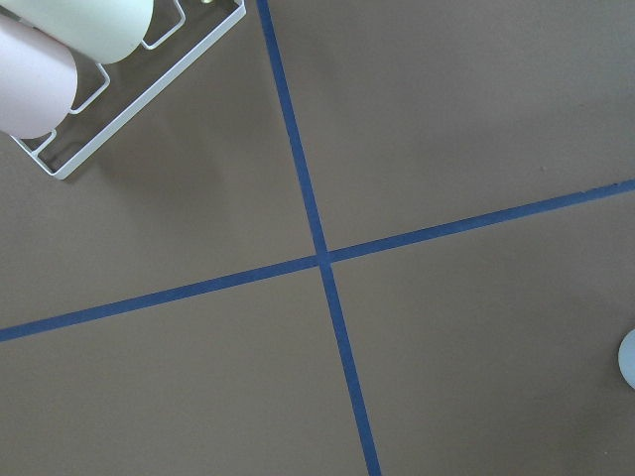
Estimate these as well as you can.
the point at [424, 461] distance from the point at [367, 157] (m):
0.257
the point at [374, 353] depth estimate (m):
0.383
the point at [424, 461] depth value (m):
0.372
the point at [428, 131] distance to camera (m):
0.409
Euclidean distance the point at [226, 134] to the point at [186, 147] (m):
0.037
the point at [226, 134] z-depth (m):
0.406
the point at [428, 131] distance from the point at [158, 344] (m):
0.295
